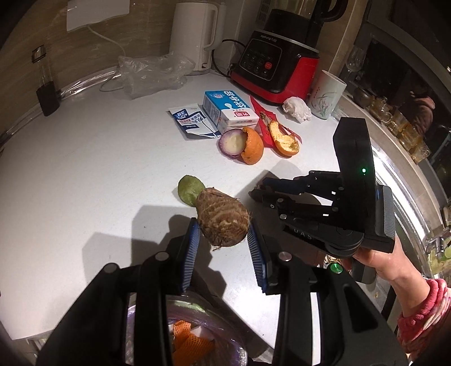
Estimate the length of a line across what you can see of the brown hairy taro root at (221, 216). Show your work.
Real size ~ 3.4 cm
Opposite edges: (209, 241), (231, 196)
Size in the image = sqrt((231 - 209)**2 + (241 - 196)**2) = 50 px
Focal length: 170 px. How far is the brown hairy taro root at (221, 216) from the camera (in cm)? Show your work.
Distance from the camera = focal length * real size / size in the image = 170 * 3.4 / 50 = 11.6 cm
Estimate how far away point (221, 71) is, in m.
0.495
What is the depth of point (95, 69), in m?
0.345
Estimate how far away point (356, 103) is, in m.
0.405
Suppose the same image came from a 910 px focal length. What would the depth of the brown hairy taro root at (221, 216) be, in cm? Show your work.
Distance from the camera = focal length * real size / size in the image = 910 * 3.4 / 50 = 61.9 cm
